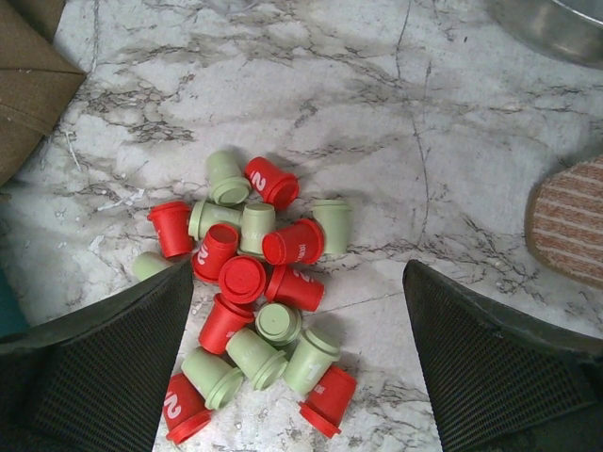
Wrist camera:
> Which side, left or right, should the arm veer to deliberately nudge the pink striped cloth @ x=563, y=218?
right
> Would rotating the camera to the left push the pink striped cloth @ x=563, y=218 further from the centre of view?
yes
